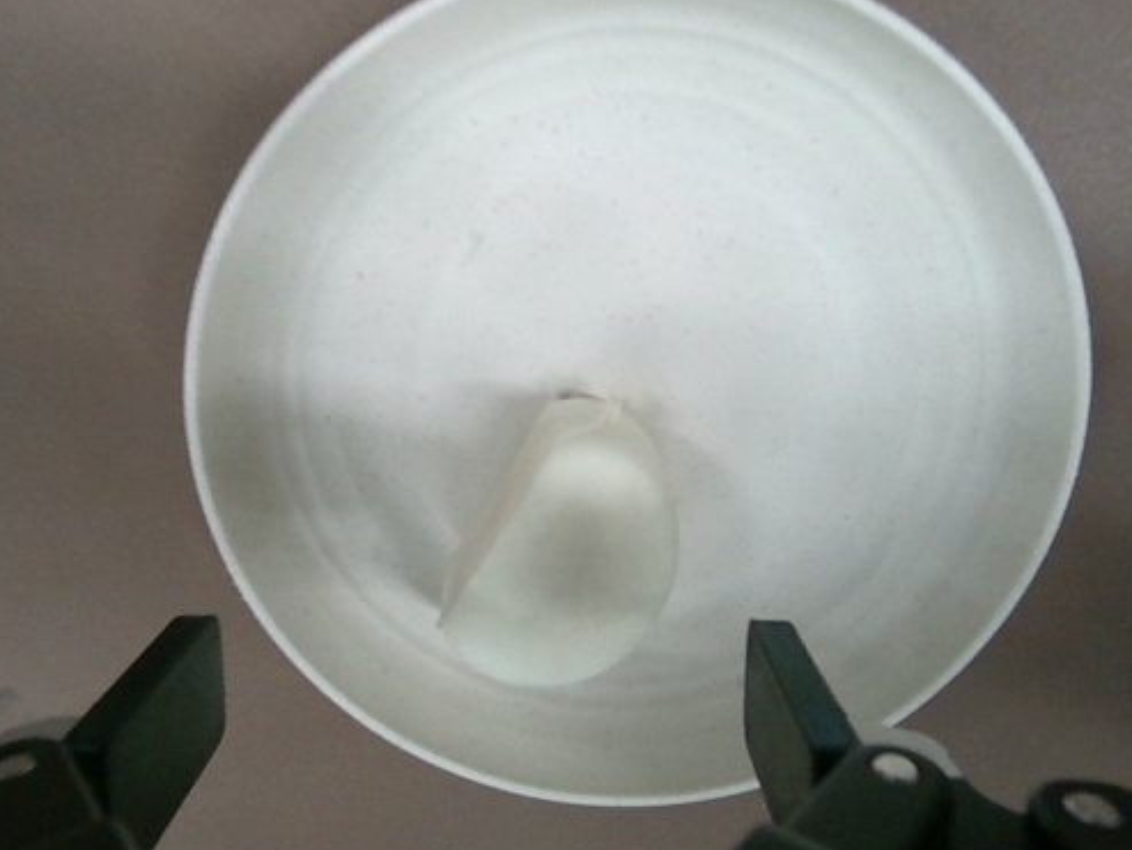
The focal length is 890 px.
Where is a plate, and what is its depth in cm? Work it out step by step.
Pixel: (788, 235)
Opposite edges: (221, 551), (1052, 193)
Span in the image = √((1052 − 221)² + (551 − 193)²) = 905 px
Real span ≈ 20.2 cm
Distance from the camera = focal length × real span ÷ span in the image = 890 × 20.2 ÷ 905 = 19.9 cm
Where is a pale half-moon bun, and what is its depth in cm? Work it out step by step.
Pixel: (570, 554)
Opposite edges: (499, 681), (647, 435)
Span in the image = √((647 − 499)² + (681 − 435)²) = 287 px
Real span ≈ 7.1 cm
Distance from the camera = focal length × real span ÷ span in the image = 890 × 7.1 ÷ 287 = 22.0 cm
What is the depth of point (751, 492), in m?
0.223
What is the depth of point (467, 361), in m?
0.217
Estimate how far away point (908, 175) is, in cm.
20.3
